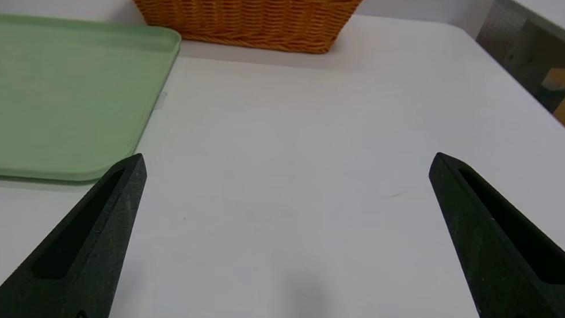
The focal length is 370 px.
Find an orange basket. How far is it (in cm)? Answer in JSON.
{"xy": [251, 8], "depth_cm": 40.9}
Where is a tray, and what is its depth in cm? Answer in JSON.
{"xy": [10, 86], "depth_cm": 34.1}
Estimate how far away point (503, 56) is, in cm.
87.0
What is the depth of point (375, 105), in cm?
37.7
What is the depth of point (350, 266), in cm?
22.8
